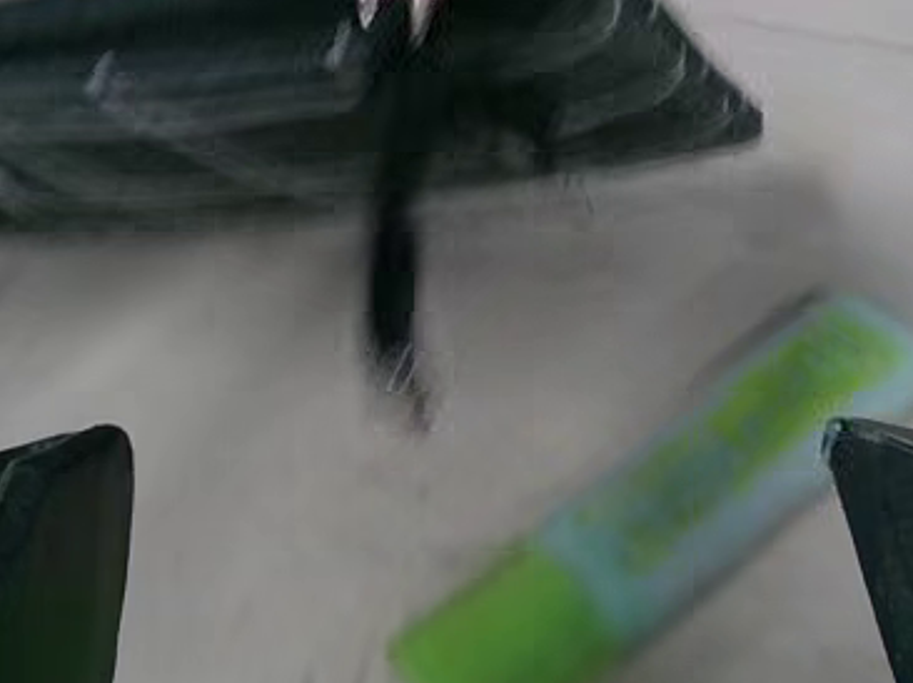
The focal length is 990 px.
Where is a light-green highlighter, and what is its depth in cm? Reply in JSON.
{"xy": [674, 504], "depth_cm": 17.2}
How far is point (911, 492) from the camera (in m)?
0.087
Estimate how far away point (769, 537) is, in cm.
16.7
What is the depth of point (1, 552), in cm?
6.9
